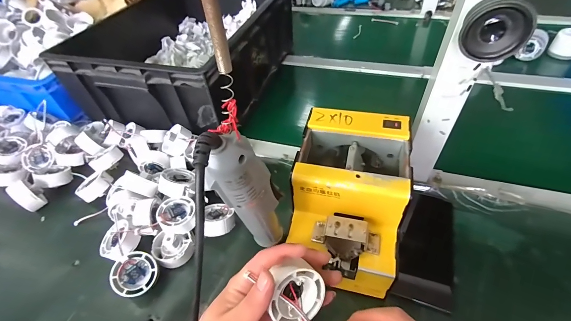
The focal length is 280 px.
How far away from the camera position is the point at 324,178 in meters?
0.305

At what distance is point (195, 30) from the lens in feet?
2.655

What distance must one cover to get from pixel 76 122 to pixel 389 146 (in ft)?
2.091

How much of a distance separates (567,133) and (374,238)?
539 mm

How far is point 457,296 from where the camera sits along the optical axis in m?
0.340

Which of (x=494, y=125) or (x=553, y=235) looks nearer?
(x=553, y=235)

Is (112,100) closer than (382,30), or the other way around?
(112,100)

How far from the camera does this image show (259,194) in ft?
0.777

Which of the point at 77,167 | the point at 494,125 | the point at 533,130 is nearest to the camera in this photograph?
the point at 77,167

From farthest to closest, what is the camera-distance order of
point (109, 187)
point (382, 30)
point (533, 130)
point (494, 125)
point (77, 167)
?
point (382, 30), point (494, 125), point (533, 130), point (77, 167), point (109, 187)

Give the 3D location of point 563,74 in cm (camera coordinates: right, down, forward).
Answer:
(67.9, -21.1, 69.4)

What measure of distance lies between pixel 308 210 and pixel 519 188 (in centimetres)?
33.7

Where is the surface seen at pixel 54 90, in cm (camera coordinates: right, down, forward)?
(-45.5, -13.7, 56.1)

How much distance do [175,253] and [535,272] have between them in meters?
0.470

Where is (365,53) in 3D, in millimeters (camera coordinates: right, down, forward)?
(328, -440, 1166)

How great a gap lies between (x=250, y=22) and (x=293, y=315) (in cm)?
50.5

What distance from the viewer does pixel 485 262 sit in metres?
0.367

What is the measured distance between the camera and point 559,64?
0.718 metres

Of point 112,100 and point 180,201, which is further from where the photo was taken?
point 112,100

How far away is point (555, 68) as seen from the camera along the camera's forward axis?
0.715 metres

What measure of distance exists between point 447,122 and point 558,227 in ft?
0.701

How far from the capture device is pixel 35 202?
466 millimetres

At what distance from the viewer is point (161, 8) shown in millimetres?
759
